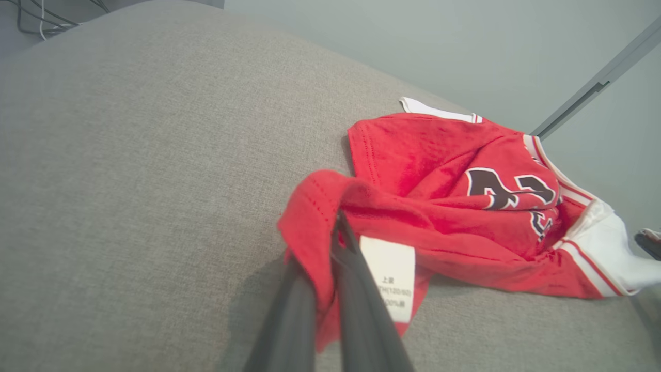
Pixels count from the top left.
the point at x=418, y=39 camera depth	59.3 cm
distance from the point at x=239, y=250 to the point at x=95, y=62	20.3 cm
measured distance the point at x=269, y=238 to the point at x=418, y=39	62.7 cm
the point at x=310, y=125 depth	22.6 cm
